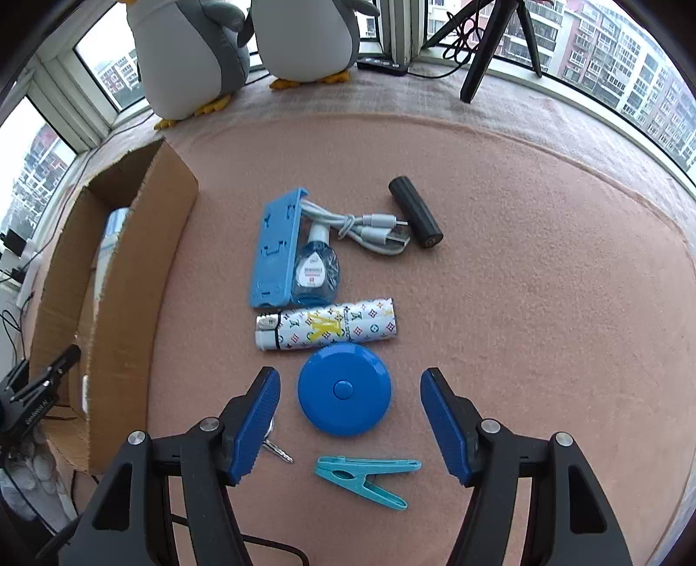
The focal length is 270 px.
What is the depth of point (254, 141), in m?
0.221
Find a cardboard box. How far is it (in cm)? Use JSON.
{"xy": [130, 279], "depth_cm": 13.5}
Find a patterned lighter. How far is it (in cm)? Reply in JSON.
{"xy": [326, 325], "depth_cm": 14.7}
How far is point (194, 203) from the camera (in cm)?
20.4
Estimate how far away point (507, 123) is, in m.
0.203
